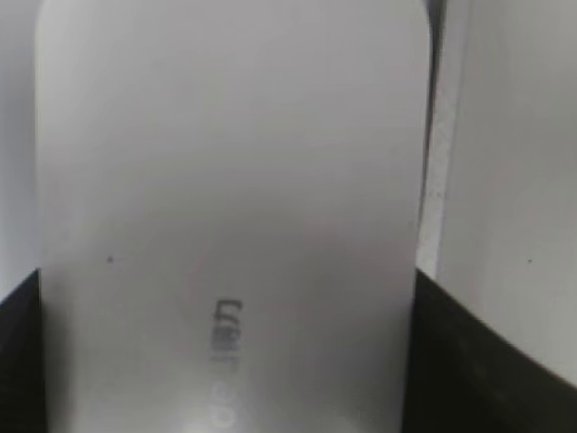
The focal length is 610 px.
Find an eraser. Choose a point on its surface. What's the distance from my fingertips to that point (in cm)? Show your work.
Where the fingertips would meet: pixel (222, 305), depth ~ 12.1 cm
Eraser: pixel (226, 175), depth ~ 9.3 cm
Ahead = object depth - fingertip depth = 9.3 - 12.1 = -2.8 cm
Right of the fingertips ~ 0.1 cm
Down from the fingertips ~ -2.6 cm
Straight-line distance = sqrt(ahead**2 + right**2 + down**2) = sqrt((-2.8)**2 + 0.1**2 + (-2.6)**2) = 3.8 cm
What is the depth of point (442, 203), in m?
0.140
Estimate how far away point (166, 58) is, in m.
0.091
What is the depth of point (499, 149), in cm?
13.7
